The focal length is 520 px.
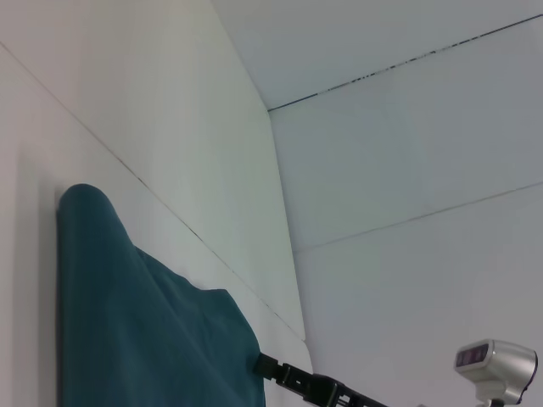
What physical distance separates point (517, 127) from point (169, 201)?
0.761 metres

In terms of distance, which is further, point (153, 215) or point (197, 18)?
point (197, 18)

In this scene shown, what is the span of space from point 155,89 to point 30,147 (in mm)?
266

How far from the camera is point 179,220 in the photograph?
541 millimetres

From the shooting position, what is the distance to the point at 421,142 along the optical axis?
3.486 feet

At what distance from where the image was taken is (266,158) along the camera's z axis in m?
1.078

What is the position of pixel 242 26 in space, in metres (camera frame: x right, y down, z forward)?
(-0.048, -0.363, 1.043)

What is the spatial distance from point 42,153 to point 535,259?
81.2 cm

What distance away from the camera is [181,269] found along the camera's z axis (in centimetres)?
51.2

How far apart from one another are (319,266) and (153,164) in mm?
567

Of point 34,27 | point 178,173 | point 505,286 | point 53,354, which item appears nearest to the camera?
point 53,354

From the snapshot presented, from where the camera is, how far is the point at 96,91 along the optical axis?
451mm

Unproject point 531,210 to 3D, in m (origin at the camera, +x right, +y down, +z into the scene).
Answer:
(0.467, 0.007, 0.919)

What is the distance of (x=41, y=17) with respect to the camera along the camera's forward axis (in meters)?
0.403

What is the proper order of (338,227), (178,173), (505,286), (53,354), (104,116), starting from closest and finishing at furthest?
(53,354), (104,116), (178,173), (505,286), (338,227)

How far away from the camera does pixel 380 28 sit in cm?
109.1

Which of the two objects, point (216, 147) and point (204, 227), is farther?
point (216, 147)

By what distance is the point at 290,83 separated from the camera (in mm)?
1180

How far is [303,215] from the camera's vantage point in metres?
1.084

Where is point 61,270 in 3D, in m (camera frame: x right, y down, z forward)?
(-0.131, 0.041, 0.333)

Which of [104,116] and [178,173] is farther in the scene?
[178,173]

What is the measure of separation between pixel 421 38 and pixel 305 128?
0.312m

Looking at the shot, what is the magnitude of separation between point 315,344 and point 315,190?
327 mm
